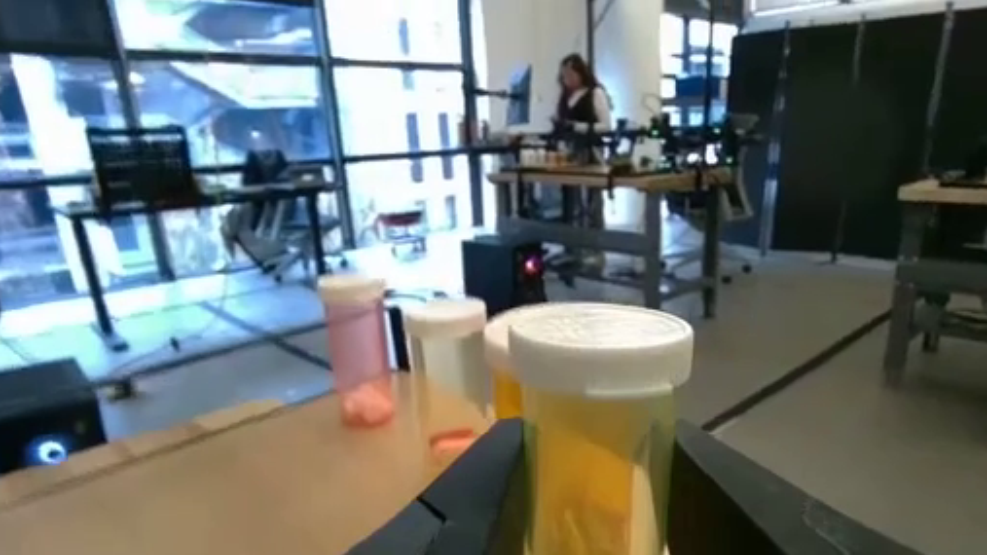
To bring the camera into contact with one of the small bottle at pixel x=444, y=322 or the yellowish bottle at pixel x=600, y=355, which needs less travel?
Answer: The yellowish bottle.
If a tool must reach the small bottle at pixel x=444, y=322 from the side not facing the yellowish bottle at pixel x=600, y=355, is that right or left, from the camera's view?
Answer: Left.
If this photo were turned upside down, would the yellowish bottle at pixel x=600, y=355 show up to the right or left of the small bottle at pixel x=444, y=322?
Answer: Left.
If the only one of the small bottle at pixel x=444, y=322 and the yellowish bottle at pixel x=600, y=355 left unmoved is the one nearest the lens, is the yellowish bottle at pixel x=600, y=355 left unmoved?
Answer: Yes.
